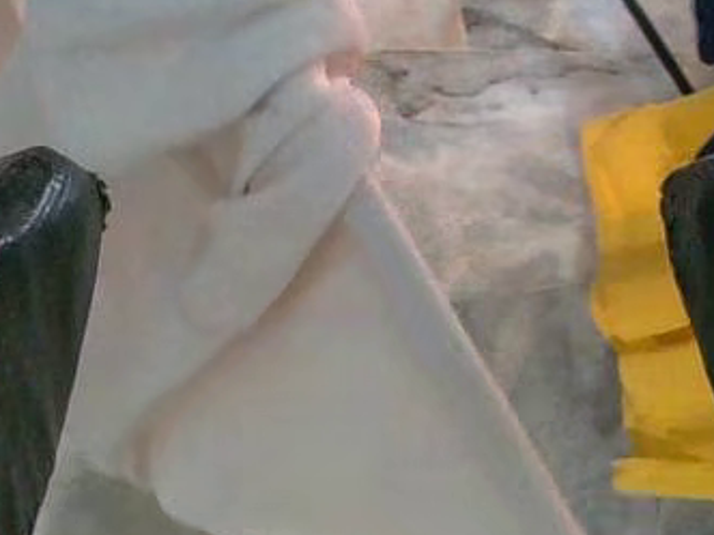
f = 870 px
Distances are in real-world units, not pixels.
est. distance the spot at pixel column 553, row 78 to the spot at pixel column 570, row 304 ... 28.9 cm.
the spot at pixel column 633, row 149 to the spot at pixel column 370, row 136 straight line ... 78.6 cm.
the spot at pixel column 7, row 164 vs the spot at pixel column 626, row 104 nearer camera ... The spot at pixel column 7, row 164.
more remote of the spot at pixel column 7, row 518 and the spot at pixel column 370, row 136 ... The spot at pixel column 370, row 136.
